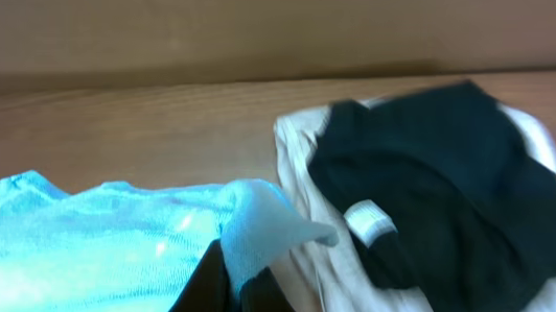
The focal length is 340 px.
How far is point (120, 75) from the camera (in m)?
0.458
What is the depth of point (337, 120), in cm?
28.8
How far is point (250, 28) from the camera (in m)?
0.355
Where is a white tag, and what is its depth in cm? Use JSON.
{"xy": [368, 220], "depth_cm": 28.3}
